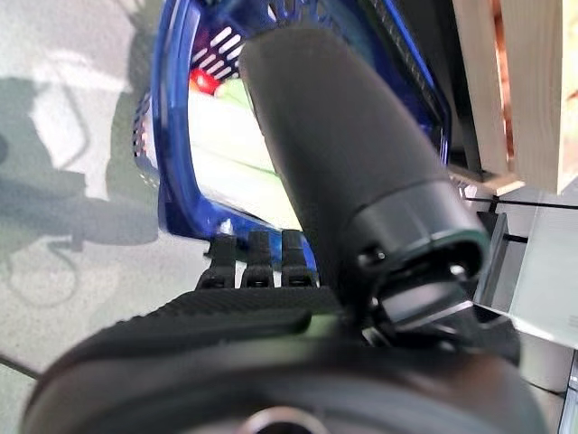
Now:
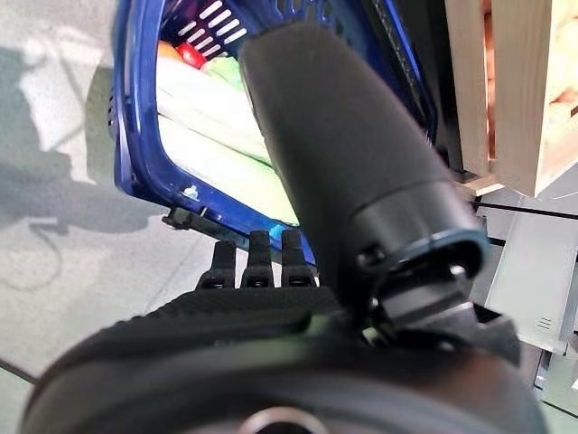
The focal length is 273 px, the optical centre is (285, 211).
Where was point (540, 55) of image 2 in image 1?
[556, 52]
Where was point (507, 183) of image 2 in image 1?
[527, 181]
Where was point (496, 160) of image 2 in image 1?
[515, 159]
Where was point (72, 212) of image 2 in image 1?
[89, 228]
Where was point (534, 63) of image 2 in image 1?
[549, 61]
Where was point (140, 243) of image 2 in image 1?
[155, 256]
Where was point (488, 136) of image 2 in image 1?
[505, 136]
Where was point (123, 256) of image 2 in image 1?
[139, 269]
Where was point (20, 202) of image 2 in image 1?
[39, 220]
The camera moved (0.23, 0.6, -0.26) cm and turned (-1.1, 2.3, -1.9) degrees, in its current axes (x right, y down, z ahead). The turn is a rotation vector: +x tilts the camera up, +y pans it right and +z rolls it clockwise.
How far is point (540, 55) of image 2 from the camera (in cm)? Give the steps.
Match in image 1: (556, 52)
Lens distortion: small
Without the rotation = (556, 52) rotated by (1.1, -2.3, 1.9) degrees = (543, 60)
Shift in y = 60 - 55 = 5 px, too small to triangulate
Depth by eye: about 28.6 cm
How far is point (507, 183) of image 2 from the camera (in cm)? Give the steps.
Match in image 1: (527, 181)
Lens distortion: small
Without the rotation = (527, 181) rotated by (1.1, -2.3, 1.9) degrees = (509, 184)
Shift in x = 509 - 507 = 2 px, too small to triangulate
Depth by eye: about 44.1 cm
